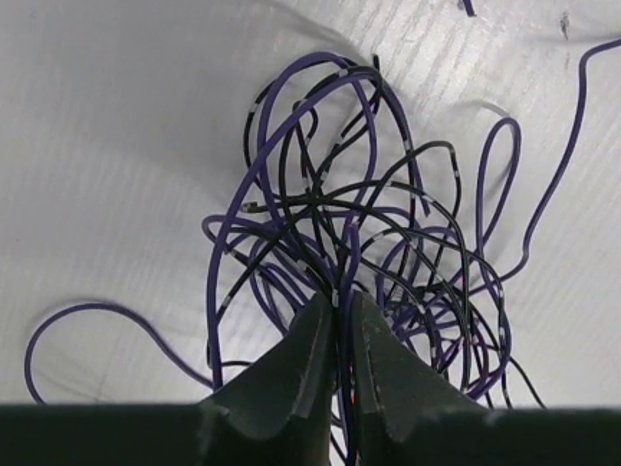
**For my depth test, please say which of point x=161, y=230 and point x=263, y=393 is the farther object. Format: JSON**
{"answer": "point x=161, y=230"}

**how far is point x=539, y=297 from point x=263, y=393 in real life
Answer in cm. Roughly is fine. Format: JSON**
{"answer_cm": 16}

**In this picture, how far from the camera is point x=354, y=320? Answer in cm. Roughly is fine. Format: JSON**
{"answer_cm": 12}

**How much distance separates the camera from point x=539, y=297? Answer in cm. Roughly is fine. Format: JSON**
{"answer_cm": 21}

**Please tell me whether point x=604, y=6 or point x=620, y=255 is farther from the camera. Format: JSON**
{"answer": "point x=620, y=255"}

